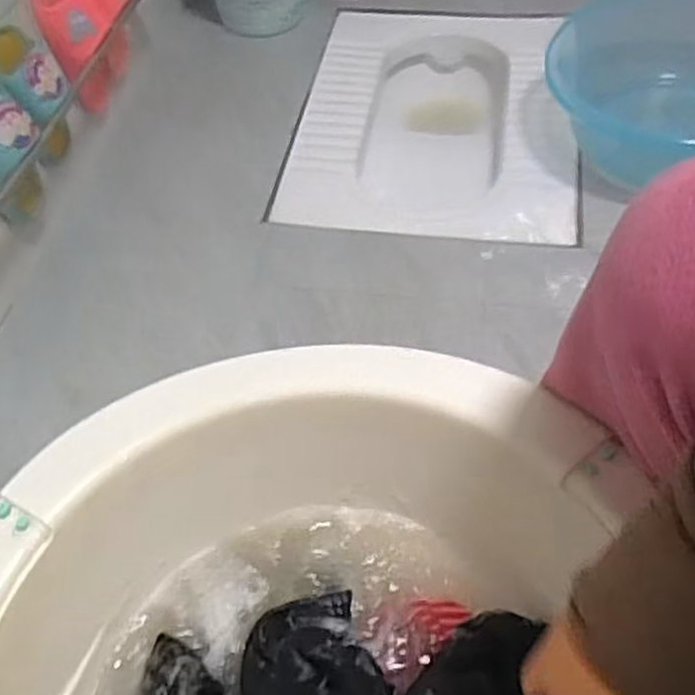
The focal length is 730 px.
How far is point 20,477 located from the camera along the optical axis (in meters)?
0.567

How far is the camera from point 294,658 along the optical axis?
625 millimetres

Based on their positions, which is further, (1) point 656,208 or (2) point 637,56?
(2) point 637,56

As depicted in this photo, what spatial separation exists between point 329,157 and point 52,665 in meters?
0.779

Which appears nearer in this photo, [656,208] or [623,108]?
[656,208]

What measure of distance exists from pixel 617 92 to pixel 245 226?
61.3 centimetres

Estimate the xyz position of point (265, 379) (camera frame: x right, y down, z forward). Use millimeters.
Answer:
(-67, 25, 604)

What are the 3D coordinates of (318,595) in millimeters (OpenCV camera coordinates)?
(-26, 213, 653)

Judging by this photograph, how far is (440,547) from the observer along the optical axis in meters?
0.662

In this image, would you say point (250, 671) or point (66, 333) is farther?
point (66, 333)

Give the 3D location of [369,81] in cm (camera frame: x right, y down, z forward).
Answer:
(4.0, -48.0, 127.7)

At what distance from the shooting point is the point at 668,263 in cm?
32.4

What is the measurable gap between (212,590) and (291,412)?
7.08 inches

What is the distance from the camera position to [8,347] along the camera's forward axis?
876 mm

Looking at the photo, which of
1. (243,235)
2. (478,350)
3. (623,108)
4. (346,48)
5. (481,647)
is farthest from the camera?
(346,48)

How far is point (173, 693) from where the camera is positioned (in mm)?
574

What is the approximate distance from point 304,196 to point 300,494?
21.20 inches

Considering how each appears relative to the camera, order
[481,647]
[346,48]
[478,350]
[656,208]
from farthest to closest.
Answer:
[346,48]
[478,350]
[481,647]
[656,208]

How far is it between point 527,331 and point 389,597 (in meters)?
0.376

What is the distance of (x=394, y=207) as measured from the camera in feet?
3.464

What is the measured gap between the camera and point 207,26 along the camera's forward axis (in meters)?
1.339

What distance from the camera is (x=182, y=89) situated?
1.187 m

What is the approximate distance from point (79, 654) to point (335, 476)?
25.1 cm
